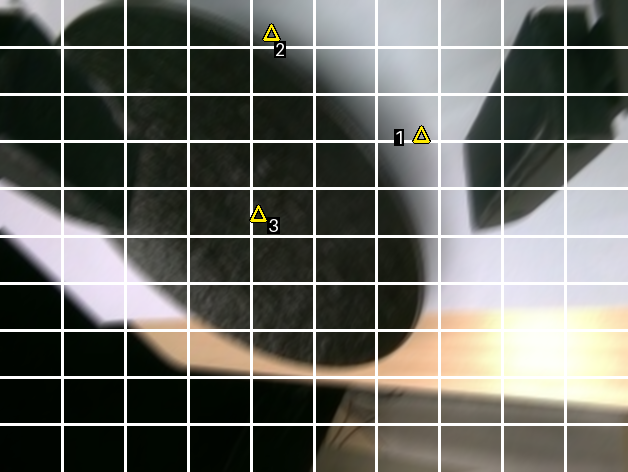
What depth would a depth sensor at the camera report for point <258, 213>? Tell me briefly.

The depth is 0.218 metres.

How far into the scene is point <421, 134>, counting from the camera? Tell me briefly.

I'd say 0.152 metres.

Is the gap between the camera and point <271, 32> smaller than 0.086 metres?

no

